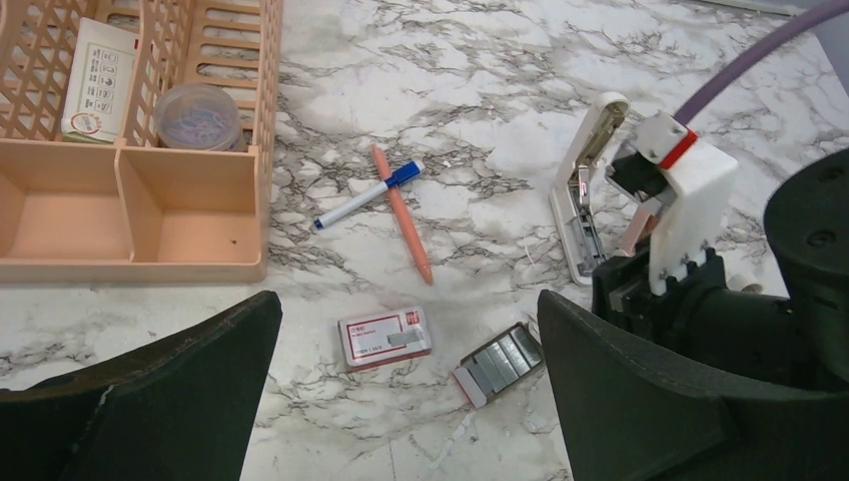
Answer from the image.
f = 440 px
**What lateral offset do the fingertips have to make up to be aligned with the peach desk organiser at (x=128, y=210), in metres? Count right as positive.**
-0.189

**Left/right offset of the red-and-white box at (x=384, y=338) with respect to the end effector, in metres? Use signs: + is right.**
-0.026

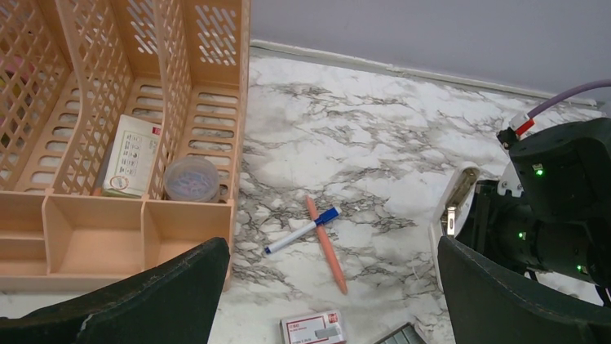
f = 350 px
**What lateral offset do the fingertips have to make up to be aligned with the orange pen, in metres? Use signs: + is right.**
-0.019

**Left/right offset of the red-and-white box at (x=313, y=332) with respect to the end effector, in metres? Count right as positive.**
-0.031

